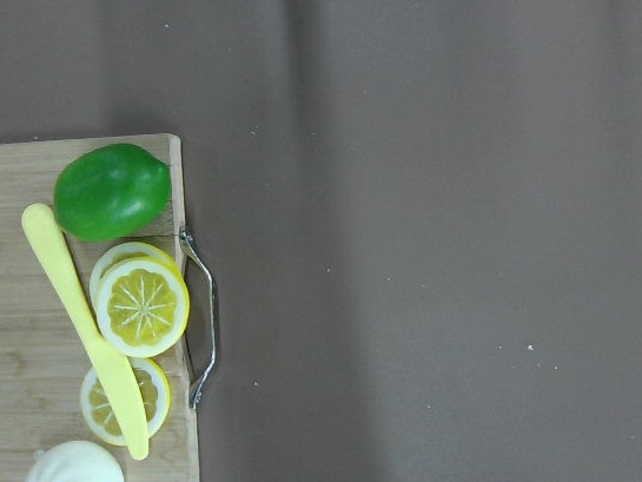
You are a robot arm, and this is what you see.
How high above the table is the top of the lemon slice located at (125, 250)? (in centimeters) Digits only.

2.6

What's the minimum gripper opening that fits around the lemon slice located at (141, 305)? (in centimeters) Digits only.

5.9

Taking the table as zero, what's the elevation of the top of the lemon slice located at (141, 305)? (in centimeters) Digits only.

3.3

